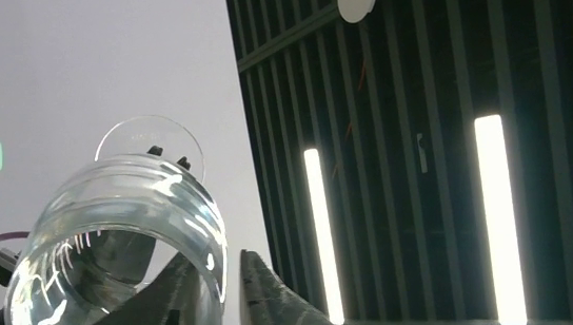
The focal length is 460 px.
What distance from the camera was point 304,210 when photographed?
2.693 metres

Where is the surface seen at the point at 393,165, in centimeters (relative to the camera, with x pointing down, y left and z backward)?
(1.7, -47.8, -216.8)

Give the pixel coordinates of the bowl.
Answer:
[117,242]

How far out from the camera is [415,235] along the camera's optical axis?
85.71 inches

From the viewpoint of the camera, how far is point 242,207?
3.355 feet

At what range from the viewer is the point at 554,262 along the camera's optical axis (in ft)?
5.902

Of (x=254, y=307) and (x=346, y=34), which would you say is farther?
(x=346, y=34)

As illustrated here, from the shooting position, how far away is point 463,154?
6.304 ft

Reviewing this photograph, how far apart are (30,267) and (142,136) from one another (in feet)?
2.632

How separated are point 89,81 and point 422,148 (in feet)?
4.987

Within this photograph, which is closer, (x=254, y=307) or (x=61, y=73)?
(x=254, y=307)

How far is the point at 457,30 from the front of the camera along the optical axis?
1804 millimetres

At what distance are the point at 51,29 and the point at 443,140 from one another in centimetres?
156.3

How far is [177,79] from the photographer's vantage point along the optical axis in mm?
958

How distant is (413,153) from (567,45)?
2.144ft

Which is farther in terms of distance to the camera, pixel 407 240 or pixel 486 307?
pixel 407 240

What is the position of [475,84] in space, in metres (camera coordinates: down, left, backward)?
(-0.282, -0.693, -1.824)

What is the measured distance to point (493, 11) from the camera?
1.740 meters
